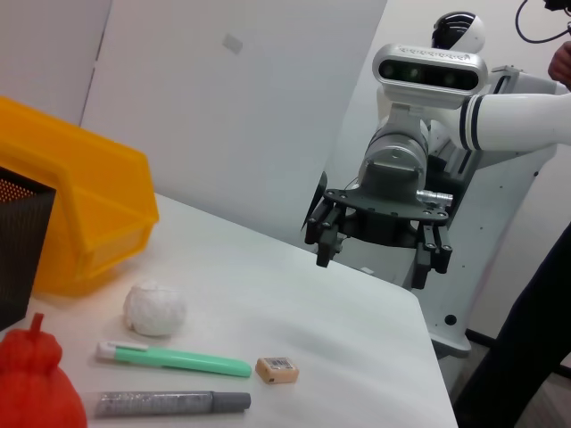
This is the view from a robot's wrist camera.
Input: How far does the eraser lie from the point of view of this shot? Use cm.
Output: 46.7 cm.
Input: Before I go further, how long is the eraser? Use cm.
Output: 3.8 cm.
